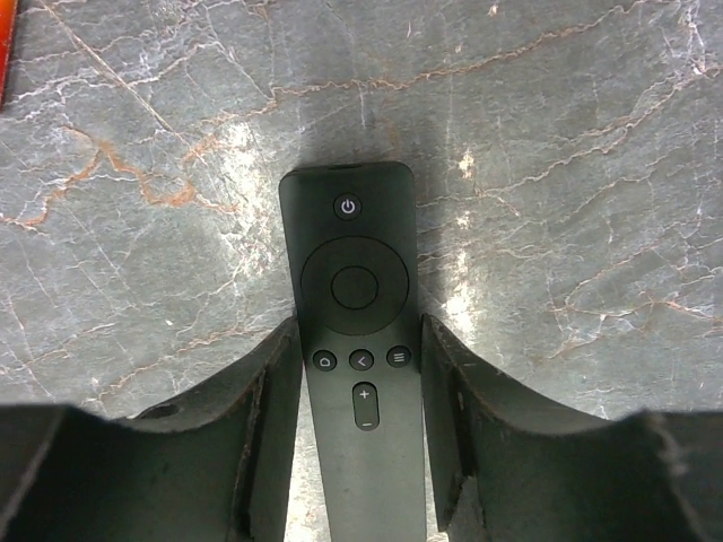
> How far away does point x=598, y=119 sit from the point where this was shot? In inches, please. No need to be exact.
About 5 in.
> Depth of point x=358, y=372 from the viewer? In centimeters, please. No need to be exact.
It's about 14 cm away.
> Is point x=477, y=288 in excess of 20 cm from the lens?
no
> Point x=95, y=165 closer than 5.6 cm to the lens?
no
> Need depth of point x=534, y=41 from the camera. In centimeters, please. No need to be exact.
Somewhere near 12 cm.
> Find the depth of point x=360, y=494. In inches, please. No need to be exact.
I'd say 6 in.
